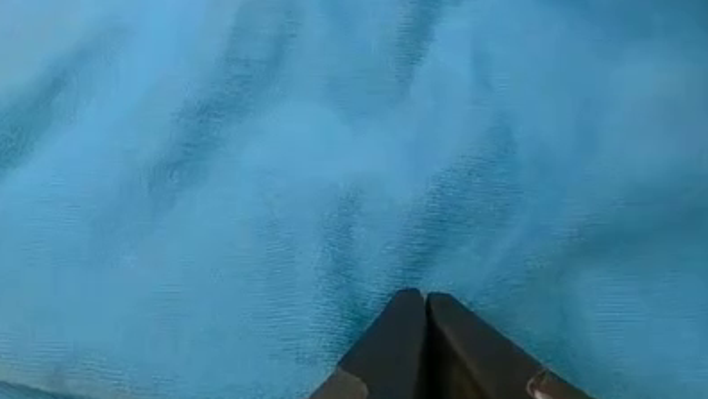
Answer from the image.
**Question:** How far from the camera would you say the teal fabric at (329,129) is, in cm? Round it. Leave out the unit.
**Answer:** 13

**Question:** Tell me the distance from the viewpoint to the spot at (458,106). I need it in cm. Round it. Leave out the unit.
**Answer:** 13

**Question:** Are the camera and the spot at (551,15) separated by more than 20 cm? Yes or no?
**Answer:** No

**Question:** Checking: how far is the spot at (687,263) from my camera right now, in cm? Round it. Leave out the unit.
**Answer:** 10

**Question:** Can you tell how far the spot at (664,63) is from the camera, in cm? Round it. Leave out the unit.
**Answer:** 12

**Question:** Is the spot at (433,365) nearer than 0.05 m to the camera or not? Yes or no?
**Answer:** No

